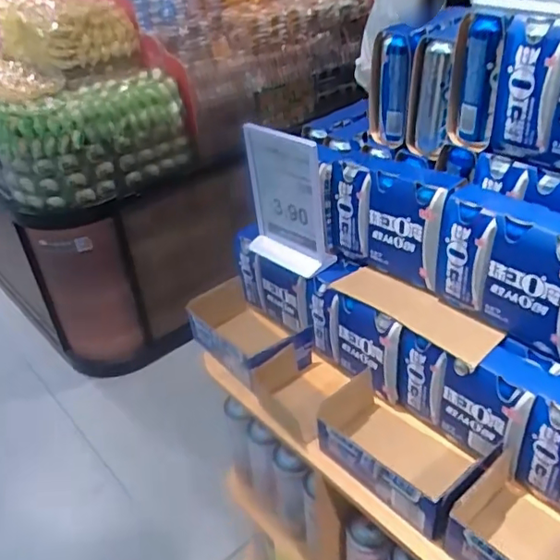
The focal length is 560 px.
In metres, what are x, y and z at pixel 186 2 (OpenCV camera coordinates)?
(-0.343, -1.017, 2.067)

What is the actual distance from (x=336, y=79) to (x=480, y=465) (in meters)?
1.743

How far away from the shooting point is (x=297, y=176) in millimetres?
843

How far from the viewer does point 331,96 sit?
2.135 meters

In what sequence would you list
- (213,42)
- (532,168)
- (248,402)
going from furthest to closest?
(213,42) → (248,402) → (532,168)

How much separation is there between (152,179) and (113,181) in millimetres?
151

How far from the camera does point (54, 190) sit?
176.8 cm

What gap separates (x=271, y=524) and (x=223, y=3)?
1.651 meters

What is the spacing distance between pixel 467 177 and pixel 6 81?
6.523 ft

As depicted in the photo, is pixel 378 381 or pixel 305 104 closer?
pixel 378 381

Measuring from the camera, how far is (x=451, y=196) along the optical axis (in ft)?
2.402

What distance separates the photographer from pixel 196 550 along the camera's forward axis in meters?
1.487

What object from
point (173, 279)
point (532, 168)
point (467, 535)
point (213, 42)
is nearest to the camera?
point (467, 535)

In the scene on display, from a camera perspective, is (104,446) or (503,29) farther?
(104,446)

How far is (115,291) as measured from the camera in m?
1.906

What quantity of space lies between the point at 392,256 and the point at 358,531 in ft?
1.382

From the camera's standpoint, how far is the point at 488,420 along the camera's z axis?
73.1cm

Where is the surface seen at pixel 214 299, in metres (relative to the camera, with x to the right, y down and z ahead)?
(-0.120, 0.037, 1.042)

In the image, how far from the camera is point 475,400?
735mm

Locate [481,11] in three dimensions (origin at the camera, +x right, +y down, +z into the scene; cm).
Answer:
(24.4, -32.5, 68.3)

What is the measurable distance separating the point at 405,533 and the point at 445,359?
23.1cm

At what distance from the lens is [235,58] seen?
204.3 centimetres

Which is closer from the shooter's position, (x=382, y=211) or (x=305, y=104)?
(x=382, y=211)
